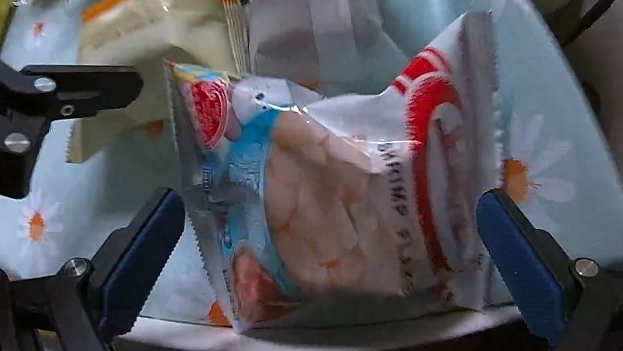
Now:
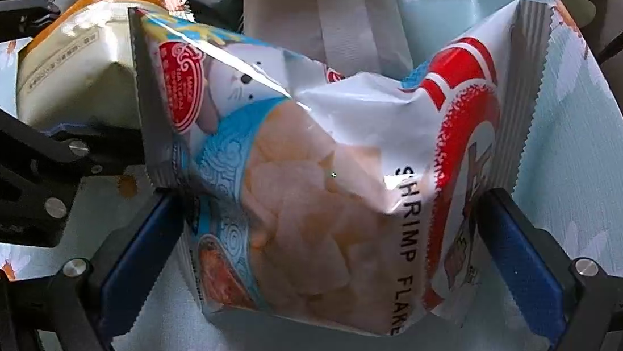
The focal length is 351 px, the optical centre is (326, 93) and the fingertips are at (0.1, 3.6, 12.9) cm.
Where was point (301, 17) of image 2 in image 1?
out of view
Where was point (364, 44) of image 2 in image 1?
[343, 19]
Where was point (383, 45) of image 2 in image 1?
[358, 16]
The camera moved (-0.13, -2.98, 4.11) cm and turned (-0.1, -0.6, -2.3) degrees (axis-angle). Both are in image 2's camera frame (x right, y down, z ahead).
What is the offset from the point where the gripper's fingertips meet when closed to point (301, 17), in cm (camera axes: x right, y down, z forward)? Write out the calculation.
Same point in image 1: out of view, so can't triangulate
Depth ≈ 13.6 cm
Right of the camera = (x - centre x) * depth / focal length = (301 - 326) * 13.6 / 351 = -1.0 cm
Down from the camera = (y - centre y) * depth / focal length = (17 - 93) * 13.6 / 351 = -2.9 cm
From the fingertips = (right, down, depth) - fingertips = (-1.0, -2.9, 13.6) - (0.1, 3.6, 12.9) = (-1.1, -6.5, 0.7) cm
Would the fingertips close on that exact spot? no
